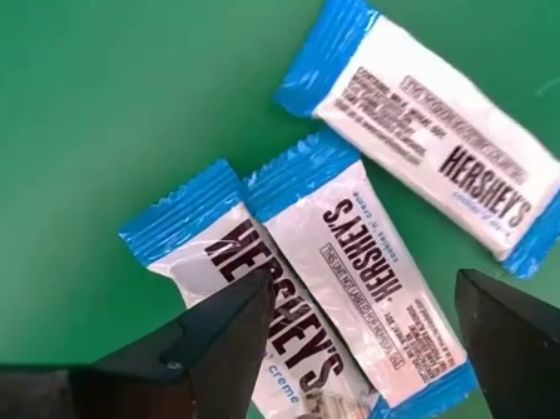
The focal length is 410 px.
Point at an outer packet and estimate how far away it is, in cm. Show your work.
Location: (367, 81)
Opposite edges: (398, 177), (471, 83)
Size in pixels = √((471 − 398)² + (177 − 83)²) = 119 px
True size ≈ 3.0 cm
Distance from the camera = focal length × true size ÷ size in pixels = 410 × 3.0 ÷ 119 = 10.3 cm
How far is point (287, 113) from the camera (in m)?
0.10
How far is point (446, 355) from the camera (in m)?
0.12
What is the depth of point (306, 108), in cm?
9.9
